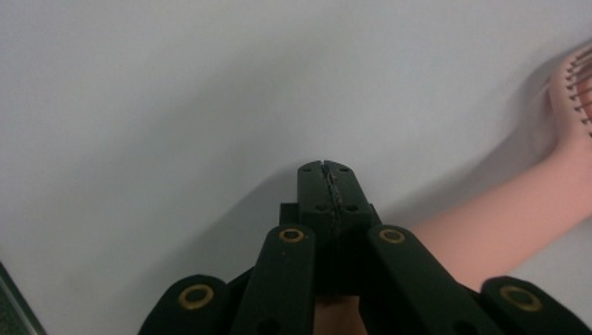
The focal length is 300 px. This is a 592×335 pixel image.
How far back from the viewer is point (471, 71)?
14.5 centimetres

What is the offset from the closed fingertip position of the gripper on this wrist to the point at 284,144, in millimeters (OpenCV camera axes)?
(-15, -18, 27)

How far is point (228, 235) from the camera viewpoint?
0.447 feet

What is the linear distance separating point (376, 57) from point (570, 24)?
0.098m

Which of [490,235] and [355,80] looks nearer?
[490,235]

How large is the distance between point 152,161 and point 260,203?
53 millimetres

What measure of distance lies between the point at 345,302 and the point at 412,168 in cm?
7.8

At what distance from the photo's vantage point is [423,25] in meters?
0.147

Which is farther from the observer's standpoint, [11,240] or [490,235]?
[11,240]

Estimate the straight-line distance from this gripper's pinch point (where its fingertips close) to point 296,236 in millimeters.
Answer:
40

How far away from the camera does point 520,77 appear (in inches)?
5.72

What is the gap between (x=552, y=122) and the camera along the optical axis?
0.144 metres

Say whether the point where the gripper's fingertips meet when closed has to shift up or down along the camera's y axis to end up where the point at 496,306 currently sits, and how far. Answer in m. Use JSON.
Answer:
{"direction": "down", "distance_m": 0.018}

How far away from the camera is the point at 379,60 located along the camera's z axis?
0.476ft

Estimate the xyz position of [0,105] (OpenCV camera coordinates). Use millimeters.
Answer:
(-138, -29, 141)

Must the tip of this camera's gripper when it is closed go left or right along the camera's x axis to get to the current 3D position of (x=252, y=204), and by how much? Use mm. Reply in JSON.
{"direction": "left", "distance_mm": 30}

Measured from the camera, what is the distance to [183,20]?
0.147m

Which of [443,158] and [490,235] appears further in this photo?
[443,158]

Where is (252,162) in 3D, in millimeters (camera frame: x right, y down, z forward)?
(-20, -2, 139)

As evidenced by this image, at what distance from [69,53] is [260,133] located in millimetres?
100

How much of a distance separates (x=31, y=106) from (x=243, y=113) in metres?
0.100

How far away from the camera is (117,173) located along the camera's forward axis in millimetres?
138

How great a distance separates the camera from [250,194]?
13.8 cm

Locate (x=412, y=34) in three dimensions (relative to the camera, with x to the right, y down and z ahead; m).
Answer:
(0.057, -0.065, 0.146)

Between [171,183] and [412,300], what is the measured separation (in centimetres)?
11.6
